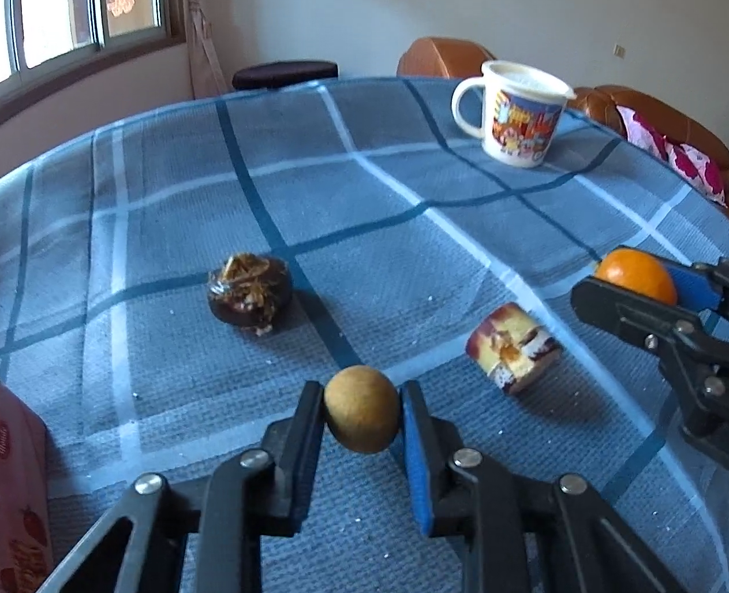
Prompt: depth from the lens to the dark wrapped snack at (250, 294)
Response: 6.0 in

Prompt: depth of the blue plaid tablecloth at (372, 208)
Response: 9.7 in

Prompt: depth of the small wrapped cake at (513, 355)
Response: 5.2 in

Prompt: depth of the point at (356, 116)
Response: 12.5 in

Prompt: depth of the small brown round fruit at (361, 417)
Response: 4.0 in

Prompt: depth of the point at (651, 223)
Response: 9.9 in

